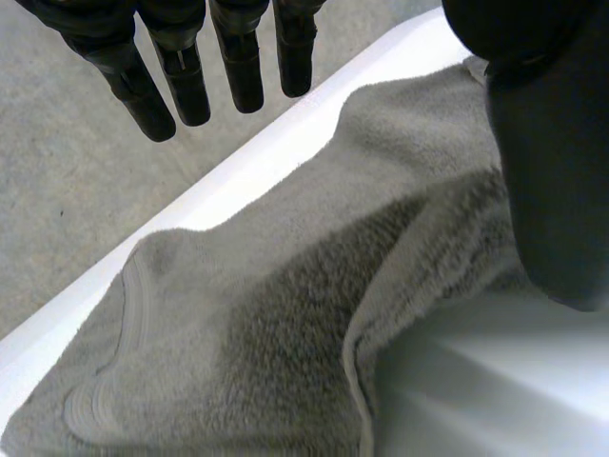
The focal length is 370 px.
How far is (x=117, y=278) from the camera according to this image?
1.312 ft

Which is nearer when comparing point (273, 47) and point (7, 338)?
point (7, 338)

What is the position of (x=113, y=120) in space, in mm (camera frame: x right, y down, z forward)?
(-331, -192, 640)

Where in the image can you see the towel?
(246, 334)

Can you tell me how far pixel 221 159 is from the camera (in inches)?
29.49

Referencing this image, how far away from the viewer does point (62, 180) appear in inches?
24.10

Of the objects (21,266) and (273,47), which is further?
(273,47)

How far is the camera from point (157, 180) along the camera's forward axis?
69.2 centimetres

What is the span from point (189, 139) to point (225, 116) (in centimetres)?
8.8

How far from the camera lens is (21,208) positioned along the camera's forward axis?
589 mm

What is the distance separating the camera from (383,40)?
0.883 m

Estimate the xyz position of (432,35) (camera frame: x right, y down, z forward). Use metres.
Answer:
(0.258, -0.398, 0.752)

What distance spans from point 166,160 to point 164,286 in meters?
0.412

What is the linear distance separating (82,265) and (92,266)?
1.6 cm

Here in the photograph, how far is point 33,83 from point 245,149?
1.147ft

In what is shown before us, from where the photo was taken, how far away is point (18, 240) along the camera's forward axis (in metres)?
0.593

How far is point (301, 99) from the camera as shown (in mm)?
819
